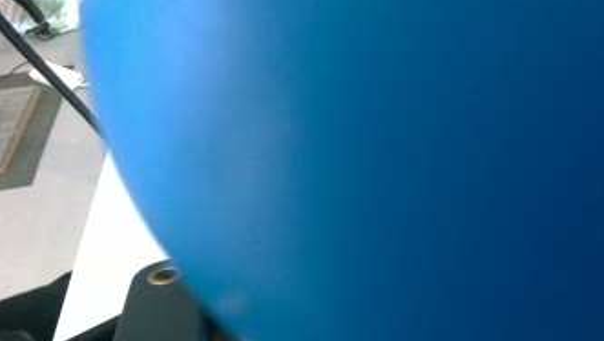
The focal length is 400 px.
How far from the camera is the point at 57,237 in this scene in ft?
3.840

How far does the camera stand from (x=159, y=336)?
7.0cm

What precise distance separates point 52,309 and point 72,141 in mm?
1172

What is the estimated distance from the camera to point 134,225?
1.189 ft

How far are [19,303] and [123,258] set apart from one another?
0.555 ft

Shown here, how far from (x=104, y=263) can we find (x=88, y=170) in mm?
1119

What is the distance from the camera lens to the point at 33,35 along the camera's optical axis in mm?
1872

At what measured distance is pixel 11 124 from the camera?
4.887 feet

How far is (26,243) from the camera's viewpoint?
1170 mm

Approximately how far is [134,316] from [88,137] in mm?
1532

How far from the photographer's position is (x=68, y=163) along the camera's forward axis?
135.8 cm

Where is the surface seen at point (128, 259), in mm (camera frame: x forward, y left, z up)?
(341, 146, -76)

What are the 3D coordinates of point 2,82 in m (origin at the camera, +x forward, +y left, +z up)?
(1.663, 1.194, 0.349)

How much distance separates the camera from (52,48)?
5.969ft

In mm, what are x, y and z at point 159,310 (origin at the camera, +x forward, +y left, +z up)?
(78, 27, -27)

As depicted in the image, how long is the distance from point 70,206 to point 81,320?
1064mm

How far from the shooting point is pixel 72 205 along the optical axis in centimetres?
124.3
